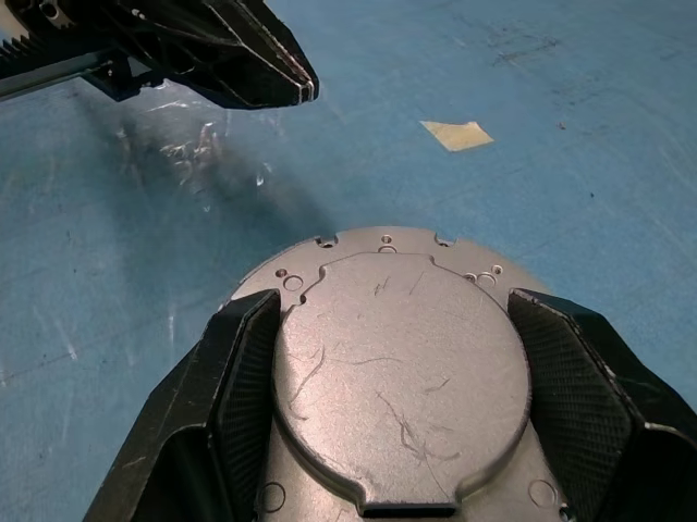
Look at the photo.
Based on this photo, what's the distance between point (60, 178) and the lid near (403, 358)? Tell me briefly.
Estimated: 20.9 cm.
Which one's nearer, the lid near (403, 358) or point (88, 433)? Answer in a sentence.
The lid near (403, 358) is closer.
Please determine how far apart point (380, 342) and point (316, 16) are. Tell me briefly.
About 30.5 cm apart.
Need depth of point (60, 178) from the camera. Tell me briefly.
21.3 cm from the camera.
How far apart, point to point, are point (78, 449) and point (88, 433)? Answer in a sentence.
They're about 0.5 cm apart.
